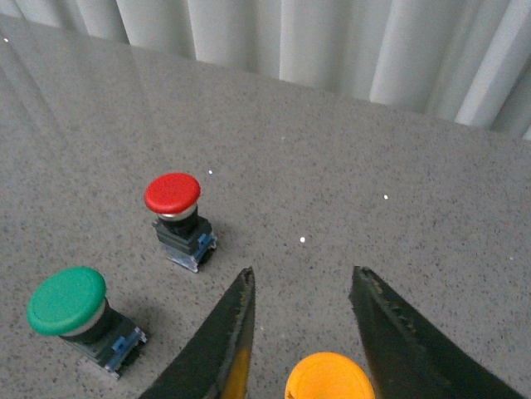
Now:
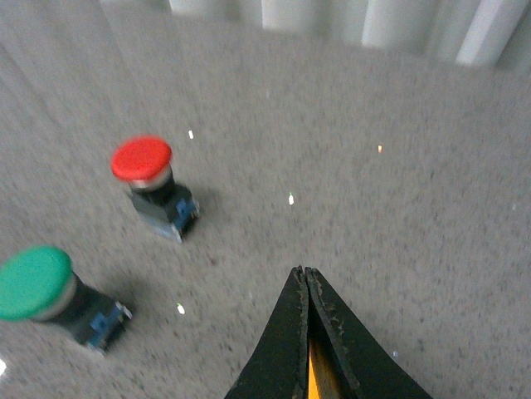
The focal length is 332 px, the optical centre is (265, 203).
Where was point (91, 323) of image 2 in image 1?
[112, 345]
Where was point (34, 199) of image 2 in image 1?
[58, 223]
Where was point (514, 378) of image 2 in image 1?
out of view
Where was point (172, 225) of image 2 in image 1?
[192, 256]
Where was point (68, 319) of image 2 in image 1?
[91, 339]
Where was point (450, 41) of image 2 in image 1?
[449, 102]
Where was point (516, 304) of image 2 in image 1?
[516, 352]
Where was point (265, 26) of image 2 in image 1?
[281, 78]
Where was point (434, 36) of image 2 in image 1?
[435, 98]
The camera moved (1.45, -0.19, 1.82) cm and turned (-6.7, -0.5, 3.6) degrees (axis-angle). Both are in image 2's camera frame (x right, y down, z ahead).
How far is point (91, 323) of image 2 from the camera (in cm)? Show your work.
Match in image 1: (112, 345)
Lens distortion: small
Corrected for the turn = (112, 345) rotated by (6.7, 0.5, -3.6) degrees = (130, 309)
Parallax in x = 130 − 91 = 39 px
Pixels from centre = 130 − 265 = -135 px
Depth = (focal length × move right − pixels from centre × move ahead) ÷ parallax = (332 × 1.45 − (-135) × 1.82) ÷ 39 = (481.4 − (-245.7)) ÷ 39 = 727.1 ÷ 39 = 18.6 cm
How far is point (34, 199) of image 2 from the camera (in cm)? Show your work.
Match in image 1: (58, 223)
Lens distortion: small
Corrected for the turn = (58, 223) rotated by (6.7, 0.5, -3.6) degrees = (63, 197)
Parallax in x = 63 − 34 = 29 px
Pixels from centre = 63 − 265 = -202 px
Depth = (focal length × move right − pixels from centre × move ahead) ÷ parallax = (332 × 1.45 − (-202) × 1.82) ÷ 29 = (481.4 − (-367.64)) ÷ 29 = 849.04 ÷ 29 = 29.3 cm
